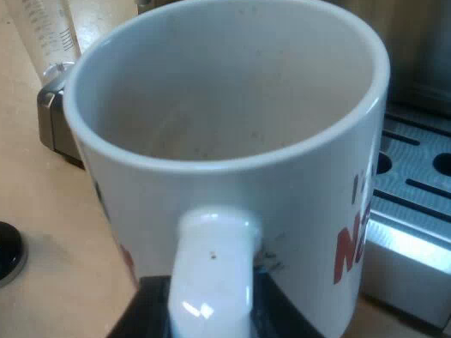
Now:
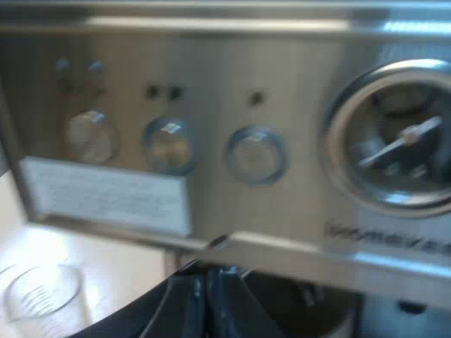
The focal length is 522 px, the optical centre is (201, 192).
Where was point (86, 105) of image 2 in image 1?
out of view
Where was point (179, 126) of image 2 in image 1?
out of view
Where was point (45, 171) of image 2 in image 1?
out of view
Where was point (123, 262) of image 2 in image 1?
[128, 5]
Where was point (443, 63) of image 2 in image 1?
out of view
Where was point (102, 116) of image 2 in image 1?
out of view
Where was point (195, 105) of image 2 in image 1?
out of view
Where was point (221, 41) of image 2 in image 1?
out of view
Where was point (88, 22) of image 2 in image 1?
out of view
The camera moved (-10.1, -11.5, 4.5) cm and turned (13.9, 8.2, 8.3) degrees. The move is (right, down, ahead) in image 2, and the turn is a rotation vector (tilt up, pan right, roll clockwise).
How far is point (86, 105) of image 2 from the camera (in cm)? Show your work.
In image 1: out of view, so can't triangulate
Estimated depth ≈ 17.9 cm
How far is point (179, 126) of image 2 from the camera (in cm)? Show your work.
In image 1: out of view, so can't triangulate
Estimated depth ≈ 17.0 cm
